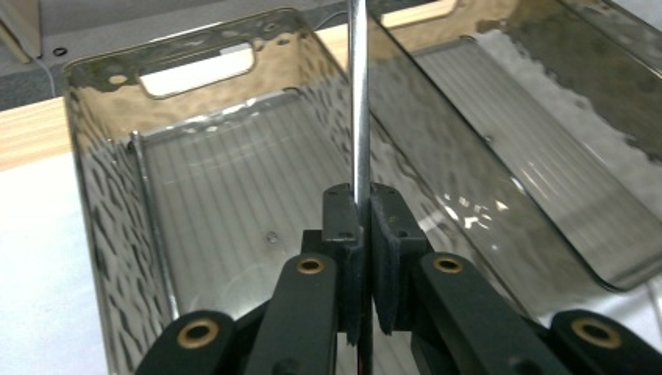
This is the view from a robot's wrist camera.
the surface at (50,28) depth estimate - 1.401 m
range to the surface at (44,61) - 1.318 m
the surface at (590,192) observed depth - 0.261 m
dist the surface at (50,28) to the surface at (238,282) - 1.779 m
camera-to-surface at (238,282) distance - 0.212 m
